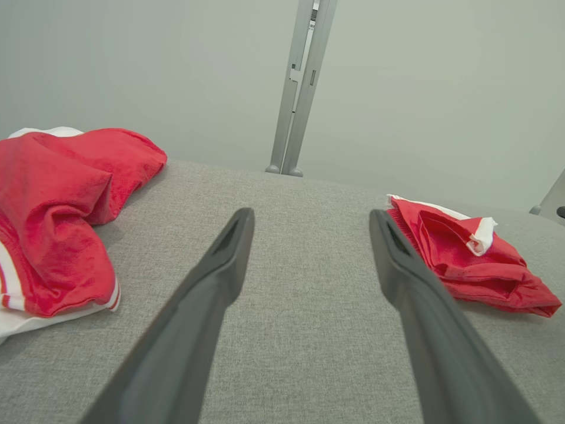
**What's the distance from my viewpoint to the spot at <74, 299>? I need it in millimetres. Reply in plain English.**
The depth of the spot at <74, 299> is 193 millimetres.

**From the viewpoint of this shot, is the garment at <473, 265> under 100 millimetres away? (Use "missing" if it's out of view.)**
No.

